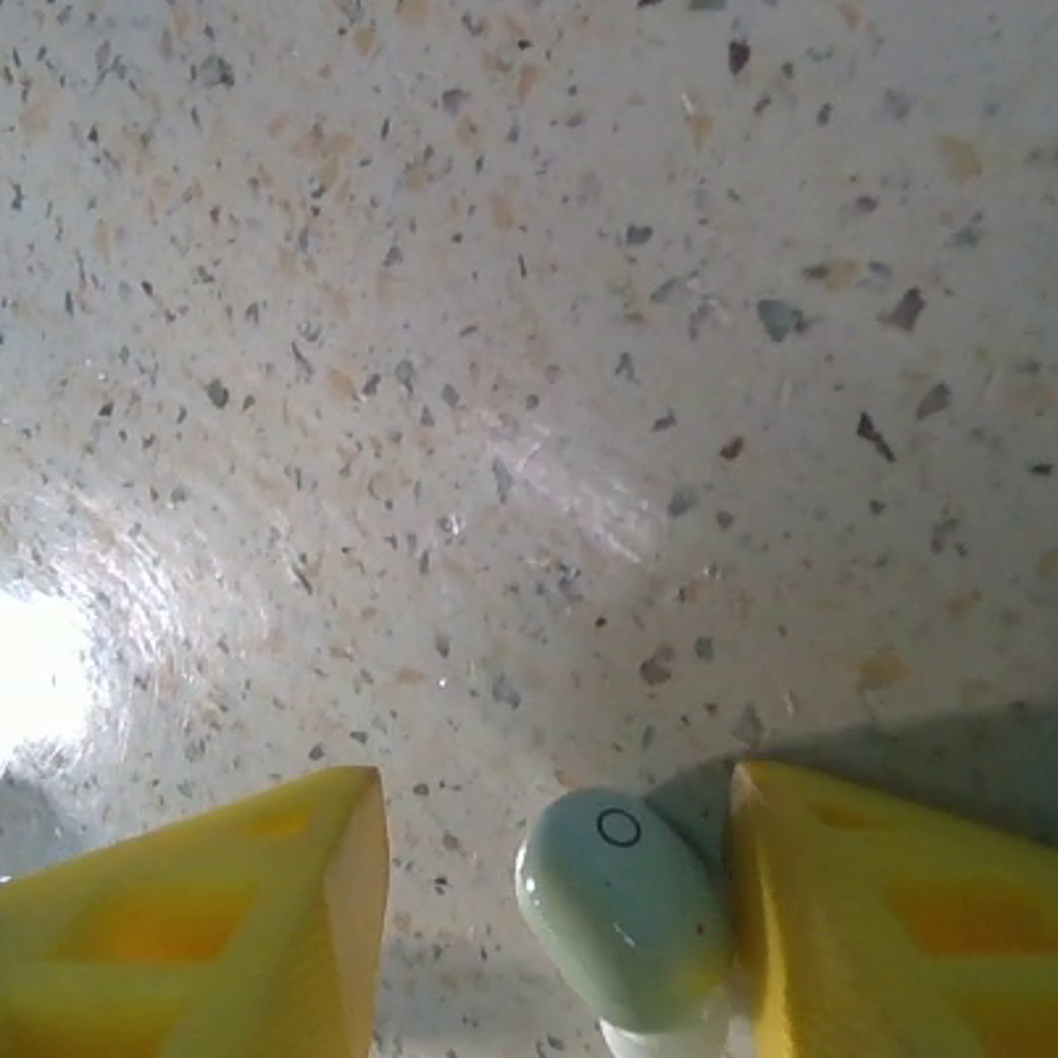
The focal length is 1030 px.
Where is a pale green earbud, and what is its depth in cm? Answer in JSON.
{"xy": [619, 914], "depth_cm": 8.8}
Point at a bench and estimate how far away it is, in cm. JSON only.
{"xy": [619, 190], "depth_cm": 8.9}
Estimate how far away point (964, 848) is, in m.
0.073
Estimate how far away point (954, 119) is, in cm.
7.4
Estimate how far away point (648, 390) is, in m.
0.091
